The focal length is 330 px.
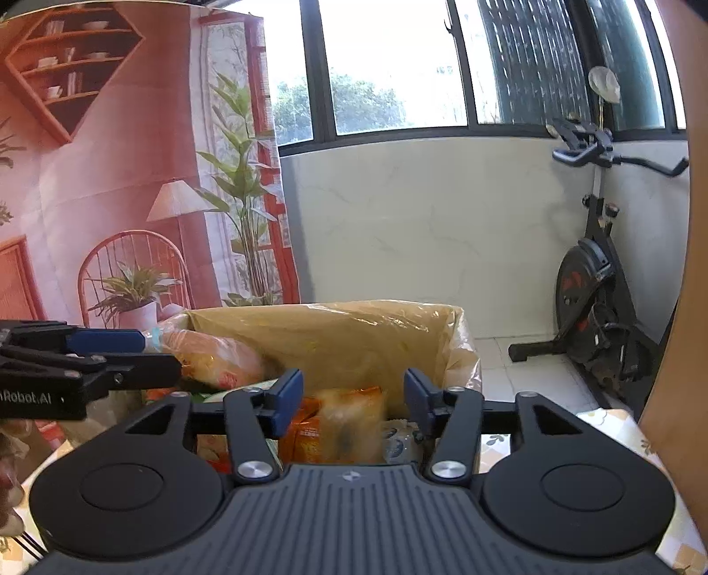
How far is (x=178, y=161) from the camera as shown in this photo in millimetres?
948

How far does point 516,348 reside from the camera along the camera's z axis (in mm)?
1361

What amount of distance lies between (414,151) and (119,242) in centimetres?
122.2

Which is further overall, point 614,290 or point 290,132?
point 290,132

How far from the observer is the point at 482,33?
3.920ft

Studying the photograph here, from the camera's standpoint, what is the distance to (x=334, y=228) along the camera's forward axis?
5.054ft

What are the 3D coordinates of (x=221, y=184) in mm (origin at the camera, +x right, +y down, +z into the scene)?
(-473, -397, 1097)

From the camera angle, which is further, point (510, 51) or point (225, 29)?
point (510, 51)

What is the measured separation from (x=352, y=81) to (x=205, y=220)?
102.4 centimetres

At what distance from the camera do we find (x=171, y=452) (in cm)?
5.5

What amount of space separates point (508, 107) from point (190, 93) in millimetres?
1421

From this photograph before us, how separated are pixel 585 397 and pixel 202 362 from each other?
1.338 meters

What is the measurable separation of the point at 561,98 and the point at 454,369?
178.8cm

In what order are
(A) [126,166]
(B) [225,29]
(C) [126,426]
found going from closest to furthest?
(C) [126,426] → (A) [126,166] → (B) [225,29]

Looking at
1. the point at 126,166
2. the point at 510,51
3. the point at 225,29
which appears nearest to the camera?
the point at 126,166

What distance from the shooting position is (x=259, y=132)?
1.185 metres

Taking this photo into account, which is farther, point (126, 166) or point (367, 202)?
point (367, 202)

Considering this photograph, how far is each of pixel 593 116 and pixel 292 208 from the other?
1.641 meters

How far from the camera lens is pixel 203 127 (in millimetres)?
994

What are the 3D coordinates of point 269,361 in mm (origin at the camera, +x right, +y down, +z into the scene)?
(-75, 63, 292)

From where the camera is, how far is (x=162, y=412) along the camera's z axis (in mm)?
74

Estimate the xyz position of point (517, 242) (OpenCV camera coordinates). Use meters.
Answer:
(0.773, -0.235, 1.382)

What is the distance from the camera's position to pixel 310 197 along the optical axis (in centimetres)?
151.2
